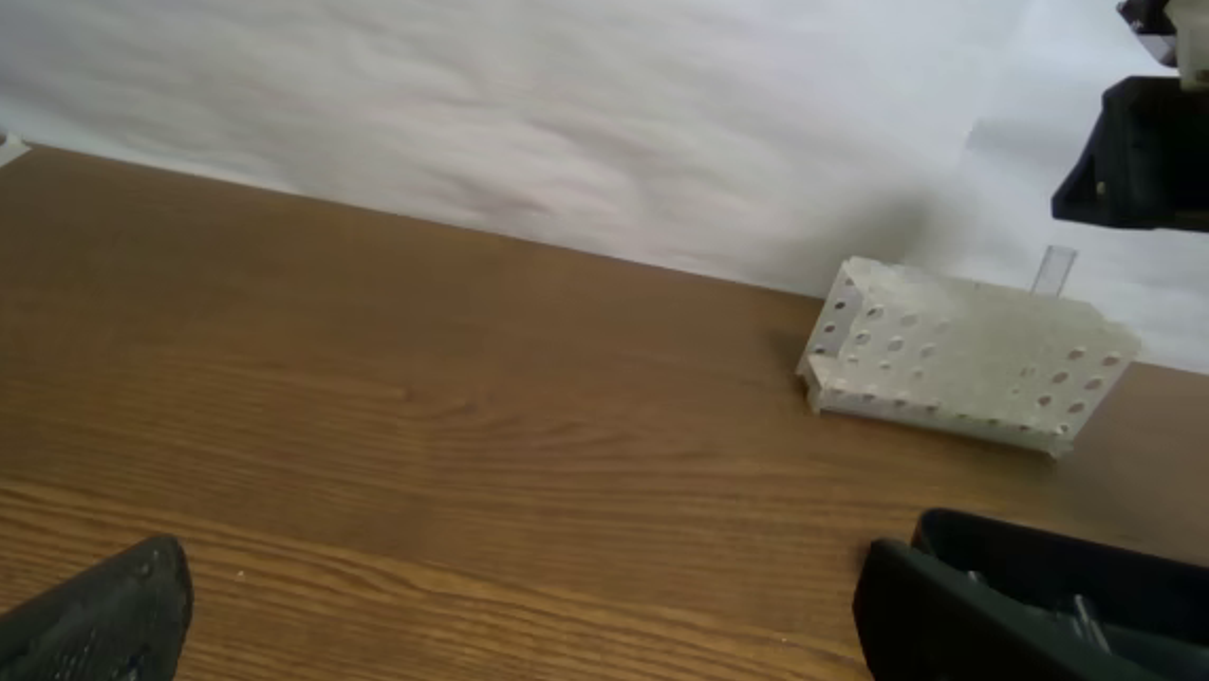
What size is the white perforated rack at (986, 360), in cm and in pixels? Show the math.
Actual span ≈ 19.3 cm
Edges: (813, 330), (1110, 386)
Span in pixels = sqrt((1110 - 813)^2 + (386 - 330)^2) = 302 px
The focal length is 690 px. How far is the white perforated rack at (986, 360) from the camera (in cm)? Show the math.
Depth = focal length * actual span / span in pixels = 690 * 19.3 / 302 = 44.1 cm
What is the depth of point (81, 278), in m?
0.471
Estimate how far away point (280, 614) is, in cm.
28.0
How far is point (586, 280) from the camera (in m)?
0.598
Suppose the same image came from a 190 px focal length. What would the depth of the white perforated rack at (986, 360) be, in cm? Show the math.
Depth = focal length * actual span / span in pixels = 190 * 19.3 / 302 = 12.1 cm
